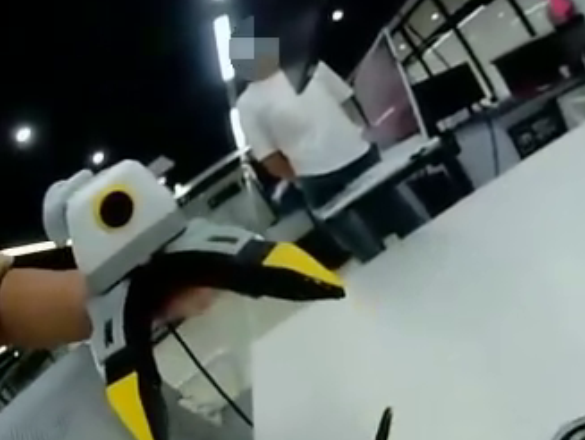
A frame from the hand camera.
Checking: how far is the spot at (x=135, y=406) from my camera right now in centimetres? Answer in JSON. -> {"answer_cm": 14.7}
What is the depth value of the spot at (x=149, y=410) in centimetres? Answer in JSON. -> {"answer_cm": 15.0}
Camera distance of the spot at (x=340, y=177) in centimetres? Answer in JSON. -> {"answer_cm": 123.3}
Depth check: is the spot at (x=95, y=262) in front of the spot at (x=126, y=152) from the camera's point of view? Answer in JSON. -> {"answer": true}
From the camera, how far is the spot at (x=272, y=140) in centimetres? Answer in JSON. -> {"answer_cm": 124.7}
